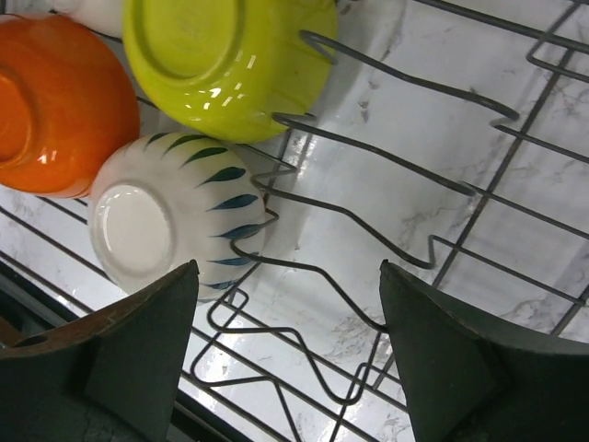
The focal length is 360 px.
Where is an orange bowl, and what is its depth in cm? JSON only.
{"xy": [68, 101], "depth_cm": 19.7}
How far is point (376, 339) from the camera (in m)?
0.238
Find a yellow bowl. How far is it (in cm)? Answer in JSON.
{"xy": [219, 63], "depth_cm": 15.5}
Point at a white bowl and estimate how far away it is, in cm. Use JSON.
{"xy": [172, 197], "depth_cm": 18.3}
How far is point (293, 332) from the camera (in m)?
0.260
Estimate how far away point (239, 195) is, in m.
0.199
